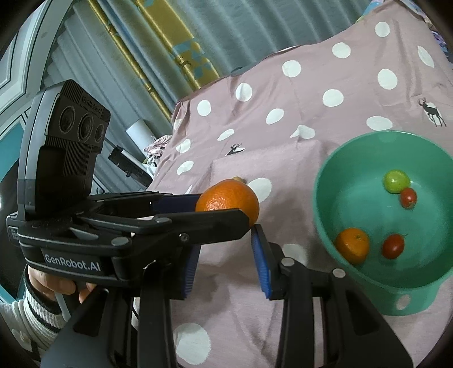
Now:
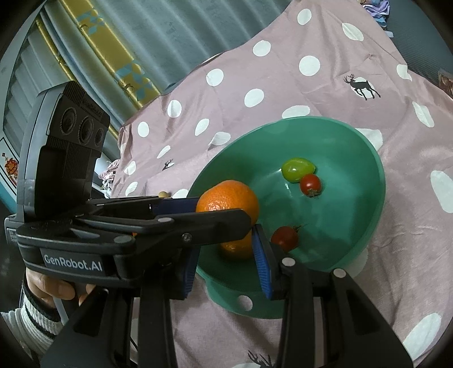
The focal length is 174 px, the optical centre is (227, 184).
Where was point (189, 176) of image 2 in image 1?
[272, 165]
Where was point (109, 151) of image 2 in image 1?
[155, 127]
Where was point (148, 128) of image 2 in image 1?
[210, 107]
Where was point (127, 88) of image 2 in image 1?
[185, 65]
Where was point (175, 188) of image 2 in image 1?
[252, 176]
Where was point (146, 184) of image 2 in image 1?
[211, 165]
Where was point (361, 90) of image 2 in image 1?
[432, 115]
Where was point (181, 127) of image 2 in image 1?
[249, 113]
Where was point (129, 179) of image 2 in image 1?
[181, 157]
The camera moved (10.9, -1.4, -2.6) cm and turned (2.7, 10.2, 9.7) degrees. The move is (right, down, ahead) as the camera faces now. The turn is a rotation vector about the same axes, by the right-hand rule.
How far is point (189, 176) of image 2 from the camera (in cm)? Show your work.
Same point in image 1: (272, 165)
Lens distortion: small
Corrected for the turn = (272, 165) rotated by (-2.7, -10.2, -9.7) degrees = (237, 169)
Parallax in x = 237 - 189 = 48 px
Pixels from centre = 237 - 227 = 10 px
Depth = (focal length · move right - pixels from centre · move ahead) / parallax = (174 · 10.9 - 10 · (-2.6)) / 48 = (1896.6 - (-26)) / 48 = 1922.6 / 48 = 40.1 cm
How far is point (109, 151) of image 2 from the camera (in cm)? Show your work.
Same point in image 1: (155, 127)
Lens distortion: too large to triangulate
Depth by eye ≈ 120.2 cm
